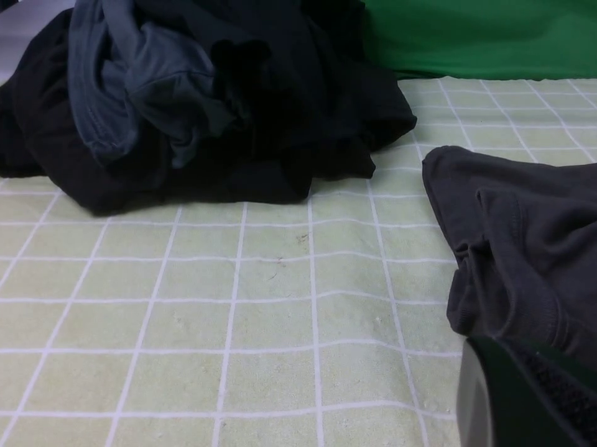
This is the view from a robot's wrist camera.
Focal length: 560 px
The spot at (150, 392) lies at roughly 28 cm from the camera.
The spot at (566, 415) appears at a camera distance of 9 cm.
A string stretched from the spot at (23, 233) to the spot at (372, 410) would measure 27 cm.
